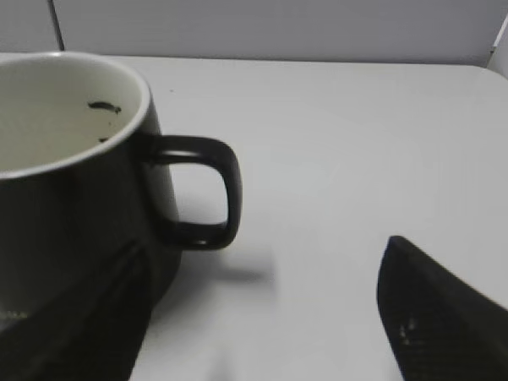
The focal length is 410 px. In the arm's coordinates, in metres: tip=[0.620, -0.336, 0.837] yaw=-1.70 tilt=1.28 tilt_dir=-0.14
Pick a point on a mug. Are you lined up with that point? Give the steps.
Mug: pixel (68, 212)
Spot straight below the gripper: (261, 371)
Error right in the image ≈ -0.060 m
Error up in the image ≈ 0.016 m
Image right, in the arm's axes = (cos(yaw), sin(yaw)) = (cos(-1.70), sin(-1.70)) = (-0.129, -0.992)
Image up, in the arm's axes = (-sin(yaw), cos(yaw)) = (0.992, -0.129)
Move = error right × image right + error up × image up = -0.060 × (-0.129, -0.992) + 0.016 × (0.992, -0.129) = (0.024, 0.057) m
New position = tip + move = (0.620, -0.336) + (0.024, 0.057) = (0.644, -0.279) m
Length of the move = √(0.024² + 0.057²) = 0.062 m
Lined up (within 0.02 m)? 0.062 ≥ 0.02, so no
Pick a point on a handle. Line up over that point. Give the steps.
Handle: pixel (204, 190)
Spot straight below the gripper: (261, 371)
Error right in the image ≈ -0.031 m
Error up in the image ≈ 0.101 m
Image right, in the arm's axes = (cos(yaw), sin(yaw)) = (cos(-1.70), sin(-1.70)) = (-0.129, -0.992)
Image up, in the arm's axes = (-sin(yaw), cos(yaw)) = (0.992, -0.129)
Move = error right × image right + error up × image up = -0.031 × (-0.129, -0.992) + 0.101 × (0.992, -0.129) = (0.104, 0.018) m
New position = tip + move = (0.620, -0.336) + (0.104, 0.018) = (0.724, -0.318) m
Length of the move = √(0.104² + 0.018²) = 0.106 m
Lined up before the move (within 0.02 m)? 0.106 ≥ 0.02, so no
